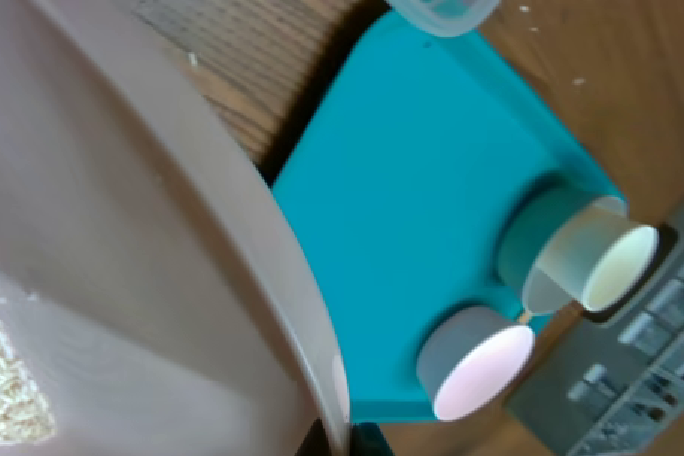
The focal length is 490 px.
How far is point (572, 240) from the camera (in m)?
0.37
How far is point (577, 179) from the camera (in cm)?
42.5
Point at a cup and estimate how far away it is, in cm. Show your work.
Location: (479, 347)
Endpoints: (429, 398), (507, 320)
Size in pixels = √((507 - 429)² + (398 - 320)²) = 110 px
Real size ≈ 9.9 cm
Depth = focal length · real size / size in pixels = 490 · 9.9 / 110 = 44.1 cm
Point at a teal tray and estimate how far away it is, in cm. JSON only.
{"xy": [435, 140], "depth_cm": 31.5}
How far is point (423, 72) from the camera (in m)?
0.28
